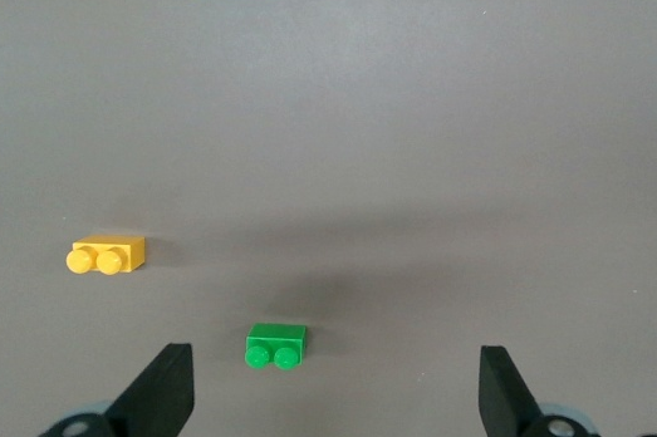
- If the picture were reflected across its vertical centre line, is the yellow block at x=107, y=254 then to the right or left of the green brick at x=271, y=343?
= right
- Which way should a wrist camera swing, left or right, to re-center its view from the yellow block at x=107, y=254 to the green brick at x=271, y=343?
= right
